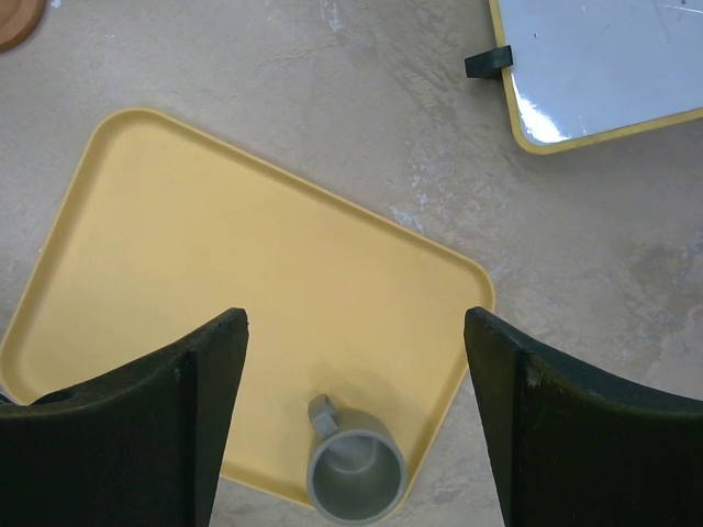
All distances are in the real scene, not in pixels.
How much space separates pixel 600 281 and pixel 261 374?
280 millimetres

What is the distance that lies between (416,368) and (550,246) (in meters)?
0.144

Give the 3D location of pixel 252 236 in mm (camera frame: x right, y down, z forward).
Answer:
(-77, -23, 310)

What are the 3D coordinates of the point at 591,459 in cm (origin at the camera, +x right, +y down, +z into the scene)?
(3.8, 3.1, 6.9)

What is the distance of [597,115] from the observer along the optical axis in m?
0.282

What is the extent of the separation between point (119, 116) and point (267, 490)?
28.6 centimetres

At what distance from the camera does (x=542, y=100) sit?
293 mm

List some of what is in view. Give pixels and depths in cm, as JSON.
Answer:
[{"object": "yellow tray", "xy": [220, 242], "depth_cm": 30.7}, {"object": "grey cup", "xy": [354, 472], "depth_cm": 32.1}]

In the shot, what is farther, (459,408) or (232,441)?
(459,408)

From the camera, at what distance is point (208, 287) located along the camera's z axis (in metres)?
0.309

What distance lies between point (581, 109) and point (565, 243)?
0.106 meters

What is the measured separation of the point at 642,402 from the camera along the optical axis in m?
0.067

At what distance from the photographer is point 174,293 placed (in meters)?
0.306

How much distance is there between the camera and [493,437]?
11.9 cm

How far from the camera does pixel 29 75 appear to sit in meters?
0.283

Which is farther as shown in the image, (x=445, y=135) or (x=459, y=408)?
(x=459, y=408)

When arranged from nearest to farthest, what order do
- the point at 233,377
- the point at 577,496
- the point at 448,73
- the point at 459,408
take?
the point at 577,496
the point at 233,377
the point at 448,73
the point at 459,408

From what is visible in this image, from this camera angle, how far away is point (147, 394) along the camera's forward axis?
0.261 feet
